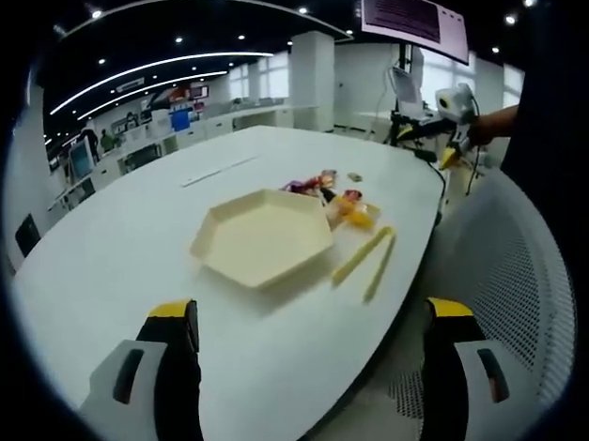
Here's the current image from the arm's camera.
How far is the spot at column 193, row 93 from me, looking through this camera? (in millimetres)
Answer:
3970 millimetres
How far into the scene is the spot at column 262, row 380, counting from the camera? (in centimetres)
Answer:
14.3 centimetres
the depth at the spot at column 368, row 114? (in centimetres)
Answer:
194.3 centimetres
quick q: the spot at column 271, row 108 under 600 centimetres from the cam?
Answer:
yes
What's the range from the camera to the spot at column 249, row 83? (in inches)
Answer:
195.6 inches
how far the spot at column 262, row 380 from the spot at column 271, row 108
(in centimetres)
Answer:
359.3 centimetres
